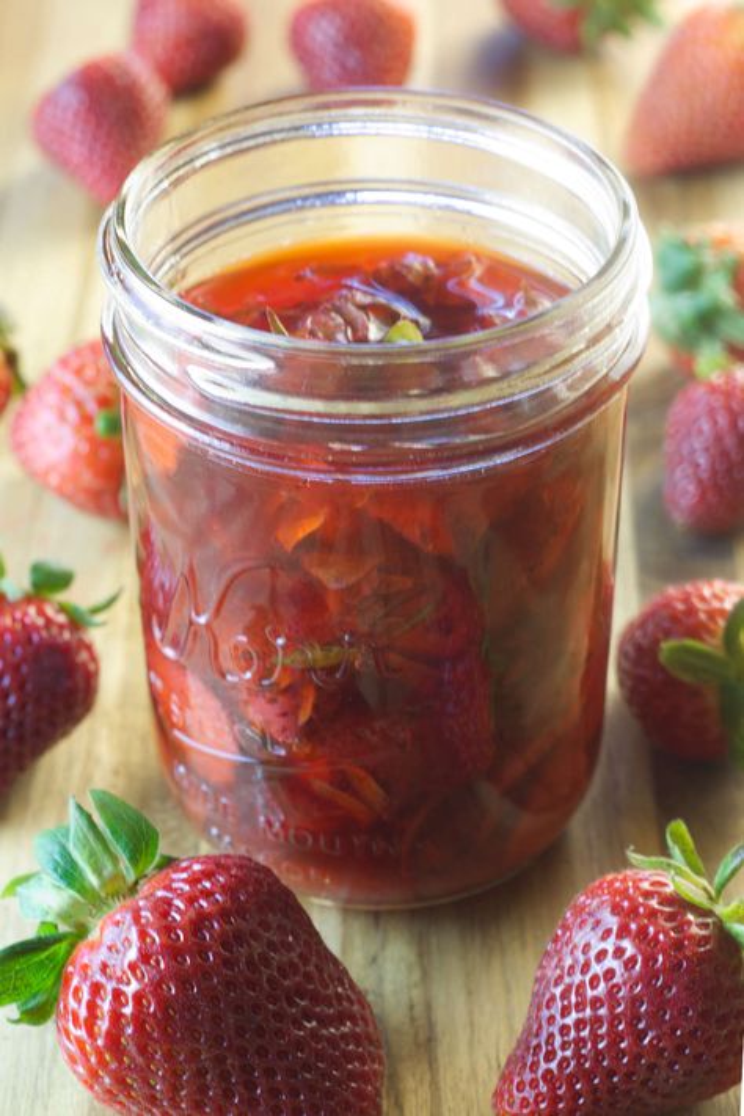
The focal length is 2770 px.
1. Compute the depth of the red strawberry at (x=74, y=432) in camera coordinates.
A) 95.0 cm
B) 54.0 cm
B)
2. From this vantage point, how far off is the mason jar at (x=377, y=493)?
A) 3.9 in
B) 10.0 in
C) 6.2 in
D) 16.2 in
D)
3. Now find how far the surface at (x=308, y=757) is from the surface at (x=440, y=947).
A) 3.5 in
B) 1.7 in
B)
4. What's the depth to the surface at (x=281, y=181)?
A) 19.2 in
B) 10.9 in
A)
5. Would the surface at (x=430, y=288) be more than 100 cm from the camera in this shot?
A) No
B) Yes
A)
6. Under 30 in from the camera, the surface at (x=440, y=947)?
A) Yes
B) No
A)
